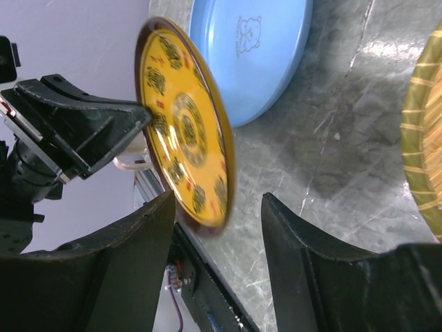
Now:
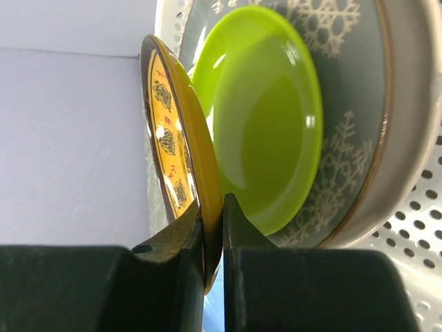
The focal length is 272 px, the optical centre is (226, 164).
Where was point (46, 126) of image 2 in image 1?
out of view
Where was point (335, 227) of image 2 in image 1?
moved
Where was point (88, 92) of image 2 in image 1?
out of view
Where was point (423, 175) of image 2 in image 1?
out of view
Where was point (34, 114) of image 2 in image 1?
out of view
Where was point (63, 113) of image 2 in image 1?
out of view
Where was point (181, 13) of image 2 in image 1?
out of view
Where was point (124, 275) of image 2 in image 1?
on the gripper
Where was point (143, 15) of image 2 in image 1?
out of view
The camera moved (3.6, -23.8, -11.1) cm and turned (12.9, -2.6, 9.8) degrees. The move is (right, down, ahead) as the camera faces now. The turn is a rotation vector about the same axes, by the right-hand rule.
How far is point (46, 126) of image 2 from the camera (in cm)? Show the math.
Match in image 1: out of view, so can't triangulate
Depth by eye ≈ 61.9 cm
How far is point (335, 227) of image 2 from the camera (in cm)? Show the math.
Match in image 1: it moved, so can't triangulate
Depth by eye ≈ 13.5 cm
